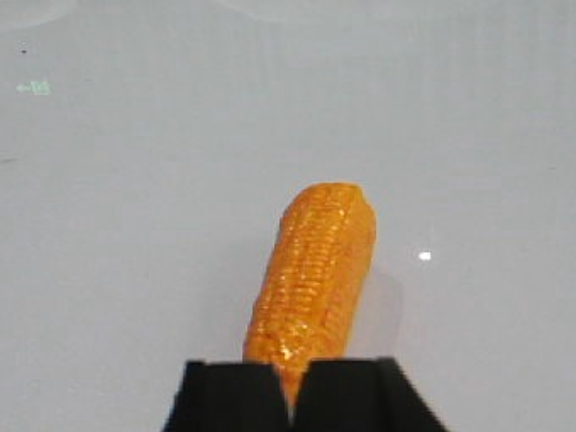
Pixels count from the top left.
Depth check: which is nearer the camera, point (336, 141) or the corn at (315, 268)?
corn at (315, 268)
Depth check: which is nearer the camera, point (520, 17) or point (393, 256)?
point (393, 256)
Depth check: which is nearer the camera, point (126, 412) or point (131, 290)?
point (126, 412)
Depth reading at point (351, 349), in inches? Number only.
14.6
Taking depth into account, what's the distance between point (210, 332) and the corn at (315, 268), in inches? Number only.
2.7
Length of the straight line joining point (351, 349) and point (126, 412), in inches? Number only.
4.0
